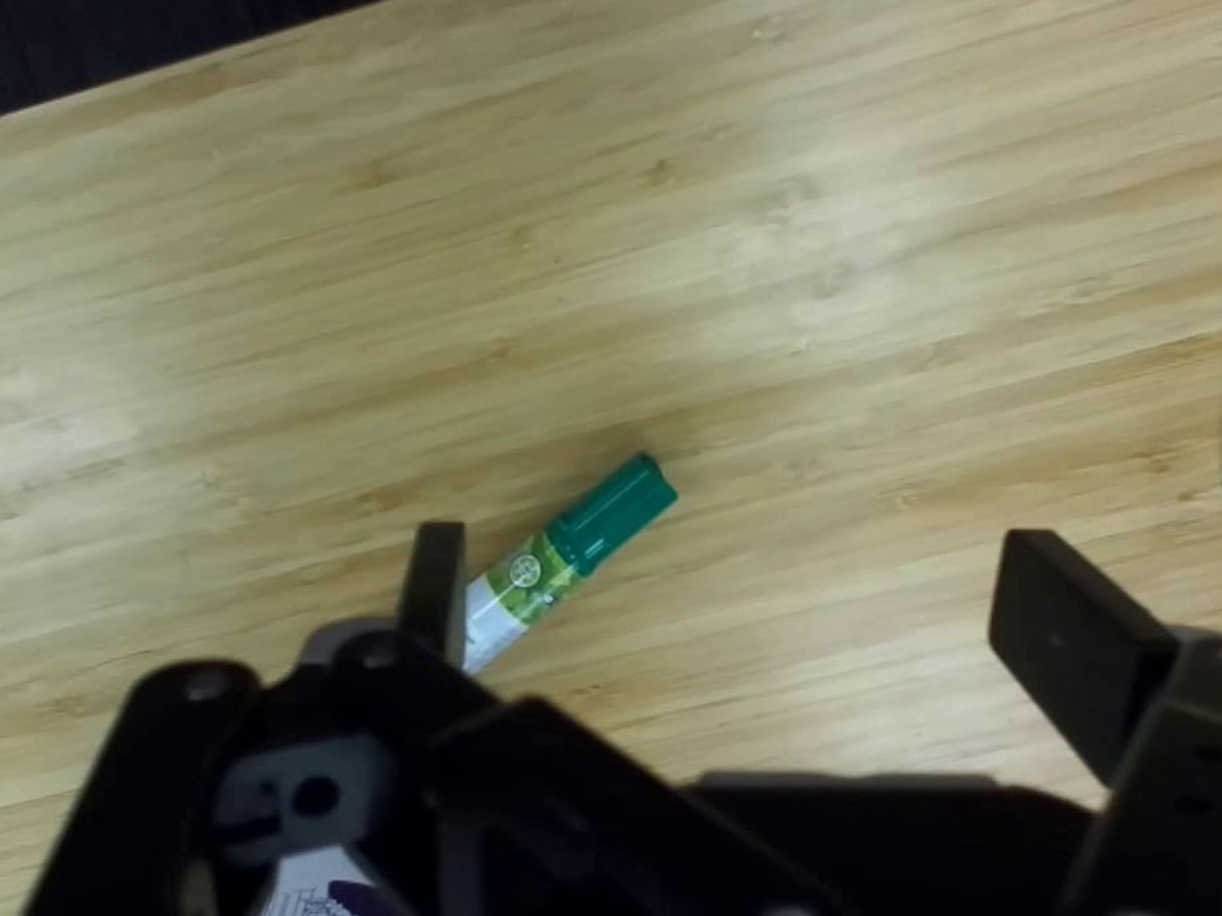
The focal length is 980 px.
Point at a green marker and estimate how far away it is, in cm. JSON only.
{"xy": [550, 564], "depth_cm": 26.6}
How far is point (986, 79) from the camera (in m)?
0.254
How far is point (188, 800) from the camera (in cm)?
9.0
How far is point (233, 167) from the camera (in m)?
0.260
